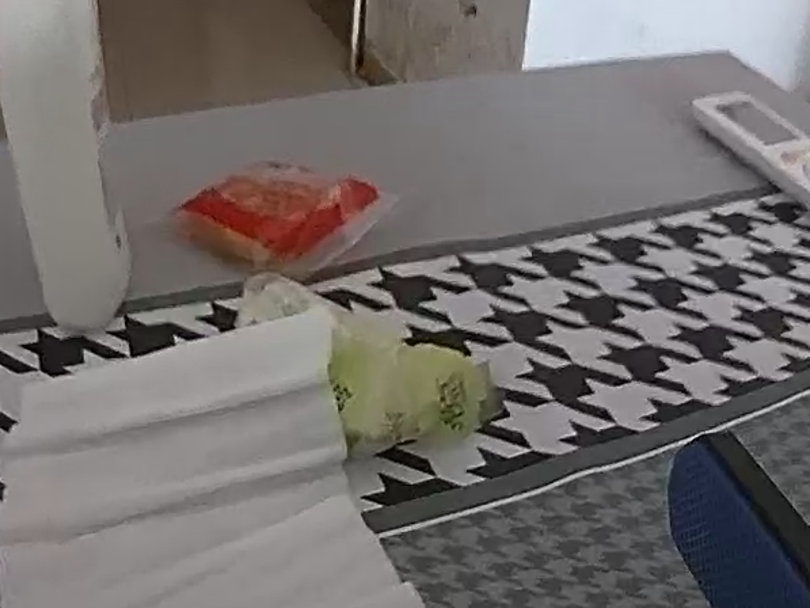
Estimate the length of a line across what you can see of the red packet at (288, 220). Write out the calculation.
Actual span: about 8.5 cm
Endpoints: (175, 212), (366, 226)
Span in pixels = sqrt((366 - 175)^2 + (226 - 212)^2) = 192 px
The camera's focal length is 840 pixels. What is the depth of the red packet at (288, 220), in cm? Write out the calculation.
Distance from the camera = focal length * actual span / span in pixels = 840 * 8.5 / 192 = 37.2 cm
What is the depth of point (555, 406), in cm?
29.0
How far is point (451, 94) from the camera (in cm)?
50.1
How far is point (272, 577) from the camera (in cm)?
23.0
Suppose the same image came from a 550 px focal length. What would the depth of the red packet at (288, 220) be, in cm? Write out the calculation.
Distance from the camera = focal length * actual span / span in pixels = 550 * 8.5 / 192 = 24.3 cm
